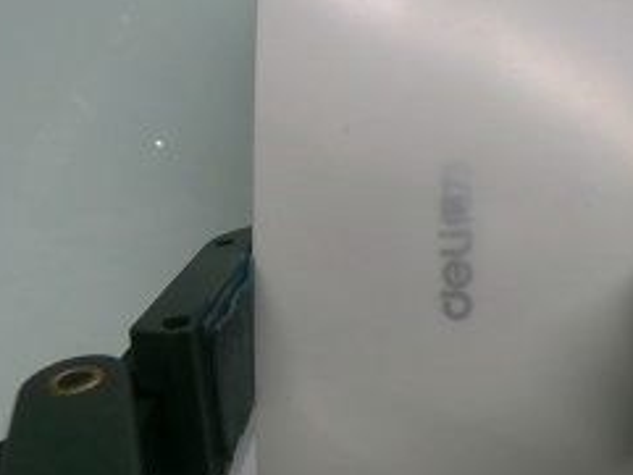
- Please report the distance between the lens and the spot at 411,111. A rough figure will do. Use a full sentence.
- Relative to the camera, the spot at 411,111 sits at a depth of 9 cm.
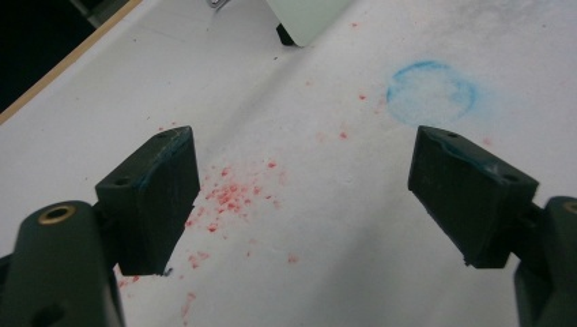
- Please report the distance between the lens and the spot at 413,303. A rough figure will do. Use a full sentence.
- Relative to the camera, the spot at 413,303 sits at a depth of 12 cm.
